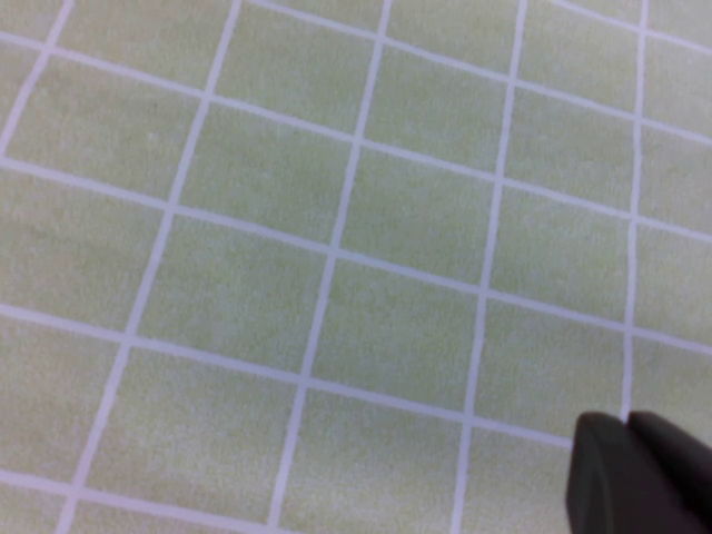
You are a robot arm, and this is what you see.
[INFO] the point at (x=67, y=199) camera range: 7.5 inches.
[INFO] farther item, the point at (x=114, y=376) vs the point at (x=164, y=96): The point at (x=164, y=96).
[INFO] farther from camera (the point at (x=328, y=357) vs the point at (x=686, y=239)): The point at (x=686, y=239).
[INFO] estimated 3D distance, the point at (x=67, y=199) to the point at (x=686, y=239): 7.8 inches.
